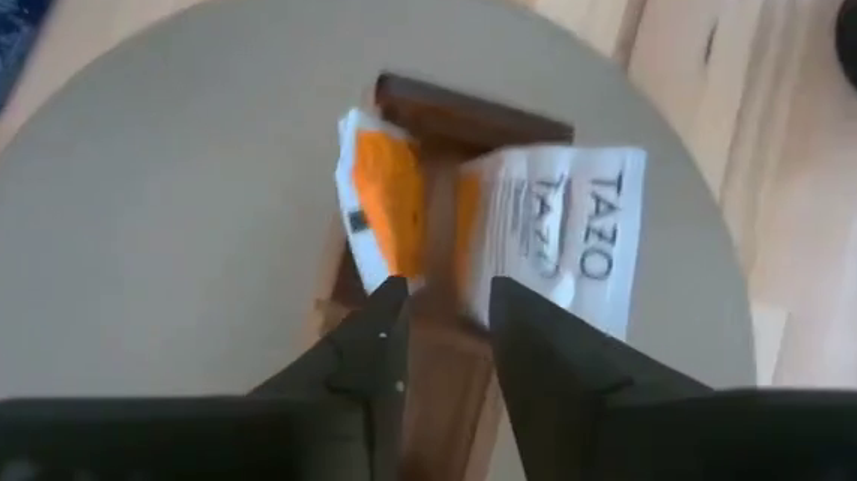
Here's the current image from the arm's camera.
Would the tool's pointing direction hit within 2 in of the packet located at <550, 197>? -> Yes
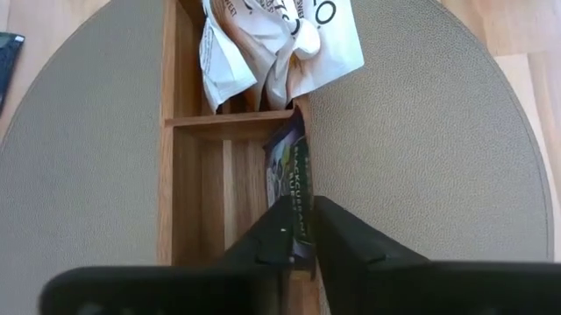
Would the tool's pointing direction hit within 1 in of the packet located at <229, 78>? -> No
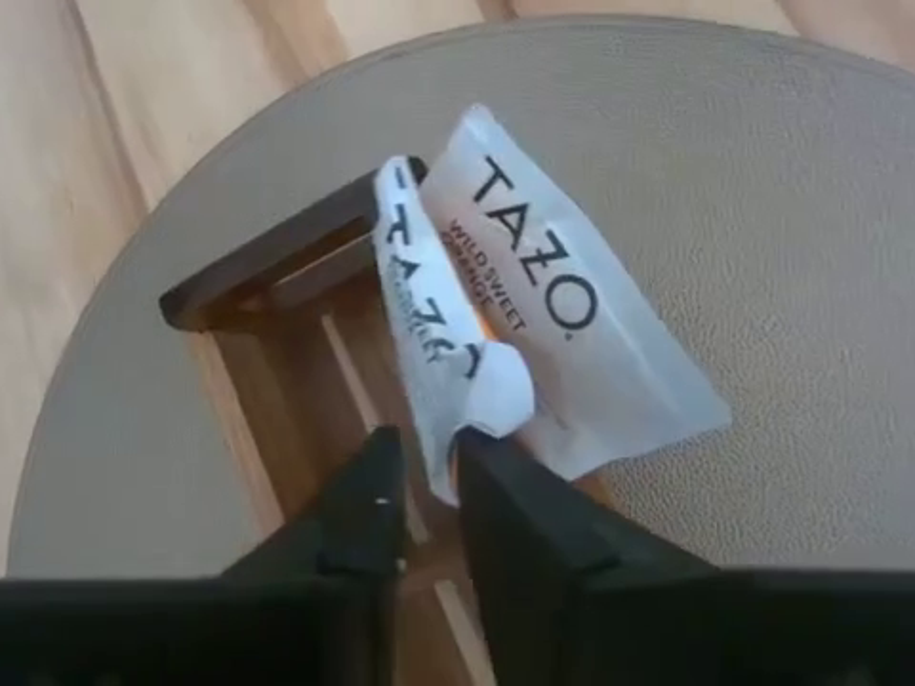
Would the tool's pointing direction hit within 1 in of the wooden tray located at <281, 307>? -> No
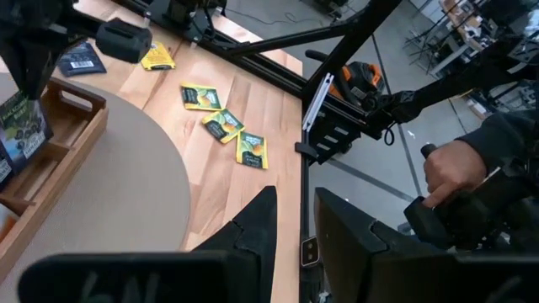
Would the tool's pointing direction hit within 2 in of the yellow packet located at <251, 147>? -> No
